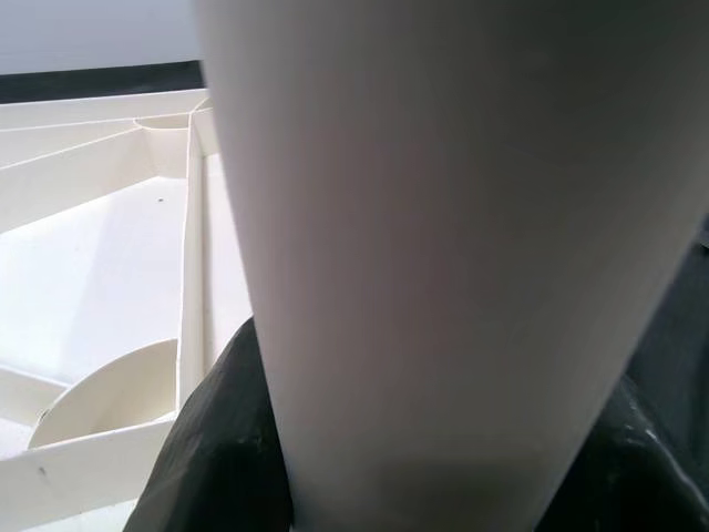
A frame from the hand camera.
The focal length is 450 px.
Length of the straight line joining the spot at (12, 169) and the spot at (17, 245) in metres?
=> 0.046
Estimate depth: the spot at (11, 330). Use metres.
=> 0.181
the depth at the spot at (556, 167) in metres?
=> 0.041
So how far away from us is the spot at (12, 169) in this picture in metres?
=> 0.241
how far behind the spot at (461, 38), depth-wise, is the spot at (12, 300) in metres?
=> 0.157
